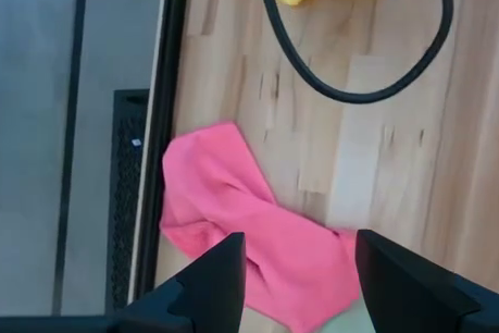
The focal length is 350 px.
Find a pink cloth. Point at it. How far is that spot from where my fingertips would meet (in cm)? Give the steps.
Where the fingertips would meet: at (299, 246), depth ≈ 11.0 cm
Pink cloth: at (302, 283), depth ≈ 38.0 cm
Ahead = object depth − fingertip depth = 38.0 − 11.0 = 27.0 cm
Right of the fingertips ≈ 2.9 cm
Down from the fingertips ≈ 8.7 cm
Total distance = √(ahead² + right² + down²) = √(27.0² + 2.9² + 8.7²) = 28.5 cm
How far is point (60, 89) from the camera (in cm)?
180.7
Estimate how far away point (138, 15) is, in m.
1.567
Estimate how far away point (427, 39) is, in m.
0.337
